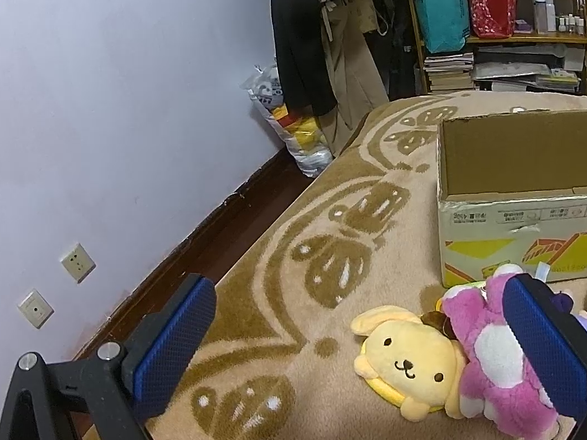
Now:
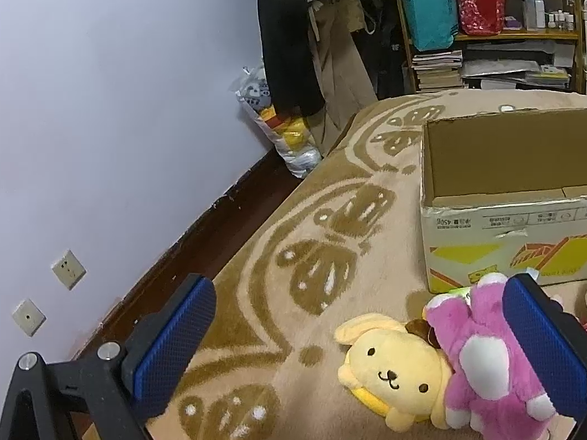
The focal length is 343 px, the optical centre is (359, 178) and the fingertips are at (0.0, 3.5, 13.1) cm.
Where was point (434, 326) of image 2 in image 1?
[451, 316]
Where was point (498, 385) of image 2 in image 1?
[511, 374]
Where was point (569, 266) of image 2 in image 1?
[579, 262]
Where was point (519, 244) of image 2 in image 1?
[531, 240]
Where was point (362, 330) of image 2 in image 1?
[379, 321]
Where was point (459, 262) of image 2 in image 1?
[473, 256]
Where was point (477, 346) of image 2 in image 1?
[492, 335]
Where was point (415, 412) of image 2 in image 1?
[430, 401]
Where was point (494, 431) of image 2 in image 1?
[507, 420]
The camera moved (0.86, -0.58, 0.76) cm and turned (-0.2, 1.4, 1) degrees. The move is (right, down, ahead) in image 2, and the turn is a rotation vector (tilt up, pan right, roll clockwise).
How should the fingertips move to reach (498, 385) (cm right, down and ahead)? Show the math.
Match in image 1: (511, 374)
Lens distortion: too large to triangulate
Depth by eye ≈ 15.7 cm
Right of the camera ≈ 7.9 cm
Down from the camera ≈ 11.8 cm
Offset = (right, down, depth) − fingertips = (7.9, 11.8, 15.7) − (0.0, 3.5, 13.1) = (7.9, 8.3, 2.6) cm
Between the fingers? no
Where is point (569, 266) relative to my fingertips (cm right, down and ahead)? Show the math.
Match in image 1: (579, 262)
Lens distortion: significant, but it mostly cancels in the depth
With the camera's turn undone = (579, 262) rotated by (0.2, -1.4, -1) degrees = (569, 256)
Shift in y = 256 − 266 = -10 px
Pixels from centre = 256 − 178 = 78 px
Depth = (focal length × move down − pixels from centre × move ahead) ÷ shift = (343 × (-0.58) − 78 × 0.76) ÷ (-10) = (-198.94 − 59.28) ÷ (-10) = -258.22 ÷ (-10) = 25.8 cm
Right of the camera ≈ 18.8 cm
Down from the camera ≈ 7.9 cm
Offset = (right, down, depth) − fingertips = (18.8, 7.9, 25.8) − (0.0, 3.5, 13.1) = (18.8, 4.4, 12.7) cm
Between the fingers? no
